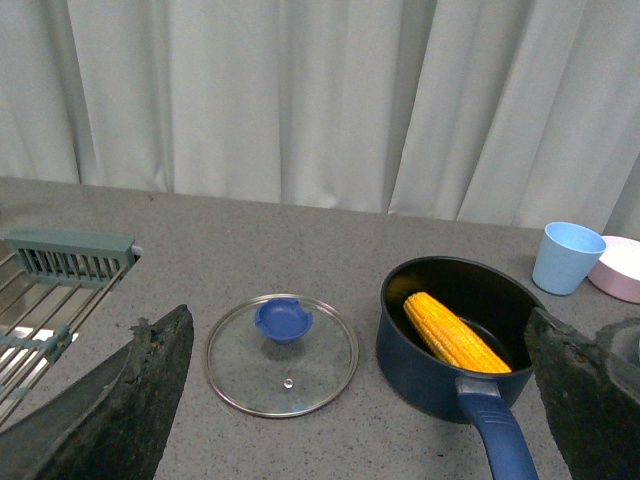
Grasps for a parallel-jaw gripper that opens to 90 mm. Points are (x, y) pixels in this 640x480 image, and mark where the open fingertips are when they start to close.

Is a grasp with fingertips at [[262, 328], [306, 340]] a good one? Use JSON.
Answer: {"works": false, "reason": "too_narrow"}

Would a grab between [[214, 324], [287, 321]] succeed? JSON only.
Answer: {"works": false, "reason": "finger_hits_object"}

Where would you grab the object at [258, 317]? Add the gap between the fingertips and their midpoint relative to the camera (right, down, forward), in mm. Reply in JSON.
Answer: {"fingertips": [[245, 338], [320, 337]], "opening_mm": 81, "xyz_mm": [-39, 99, 431]}

